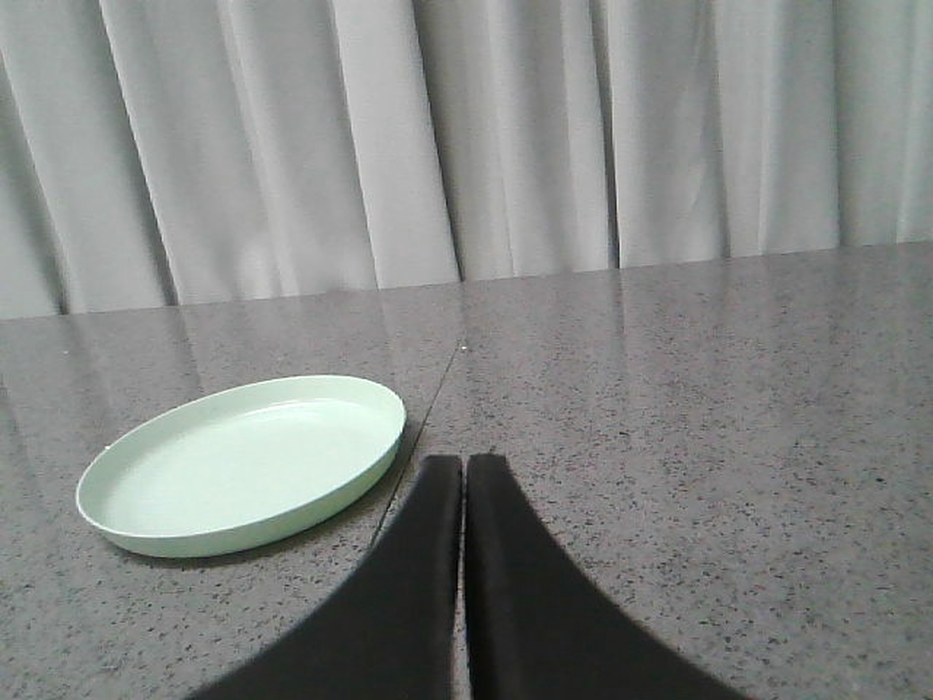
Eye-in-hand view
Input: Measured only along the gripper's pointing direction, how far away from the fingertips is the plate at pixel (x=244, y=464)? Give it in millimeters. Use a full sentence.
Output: The fingertips would draw even with the plate at pixel (x=244, y=464) after a forward move of 279 millimeters.
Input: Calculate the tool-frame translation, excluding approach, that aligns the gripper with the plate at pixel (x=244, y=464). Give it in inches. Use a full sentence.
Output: In gripper coordinates, pointing the fingers straight at the plate at pixel (x=244, y=464) calls for a shift of 5.2 inches left and 6.5 inches down.
